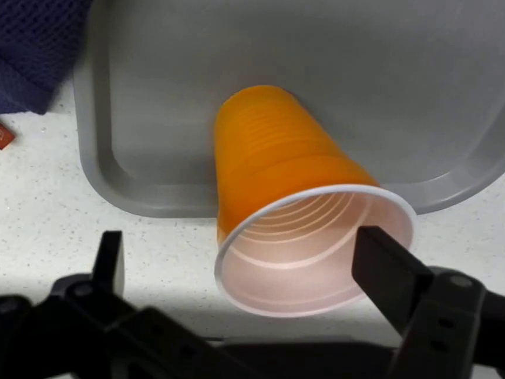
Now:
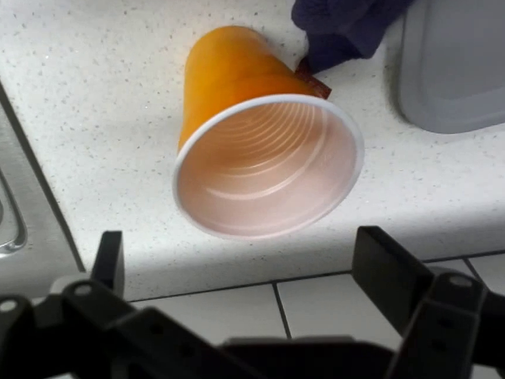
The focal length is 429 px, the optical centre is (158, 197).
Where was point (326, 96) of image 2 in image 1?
[7, 142]
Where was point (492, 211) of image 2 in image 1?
[202, 299]
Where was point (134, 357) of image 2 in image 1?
on the gripper
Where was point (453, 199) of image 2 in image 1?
[163, 280]
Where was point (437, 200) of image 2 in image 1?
[148, 277]
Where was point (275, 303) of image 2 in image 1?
out of view
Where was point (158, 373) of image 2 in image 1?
on the gripper
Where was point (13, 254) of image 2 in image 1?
out of view
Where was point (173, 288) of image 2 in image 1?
out of view
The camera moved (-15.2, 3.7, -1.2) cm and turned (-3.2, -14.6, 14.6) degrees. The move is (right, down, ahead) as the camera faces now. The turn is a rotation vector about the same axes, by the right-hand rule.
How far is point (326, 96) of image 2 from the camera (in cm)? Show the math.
Same point in image 1: (7, 142)
Lens distortion: small
Without the rotation = (7, 142) rotated by (3.2, 14.6, -14.6) degrees = (109, 146)
Shift in x = 109 − 326 = -217 px
Pixels from centre = 109 − 158 = -49 px
Depth = (focal length × move right − pixels from centre × move ahead) ÷ shift = (429 × (-15.2) − (-49) × (-1.2)) ÷ (-217) = (-6520.8 − 58.8) ÷ (-217) = -6579.6 ÷ (-217) = 30.3 cm
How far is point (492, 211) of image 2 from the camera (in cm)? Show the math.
Same point in image 1: (202, 299)
Lens distortion: small
Without the rotation = (202, 299) rotated by (3.2, 14.6, -14.6) degrees = (339, 251)
Shift in x = 339 − 492 = -153 px
Pixels from centre = 339 − 158 = 181 px
Depth = (focal length × move right − pixels from centre × move ahead) ÷ shift = (429 × (-15.2) − 181 × (-1.2)) ÷ (-153) = (-6520.8 − (-217.2)) ÷ (-153) = -6303.6 ÷ (-153) = 41.2 cm
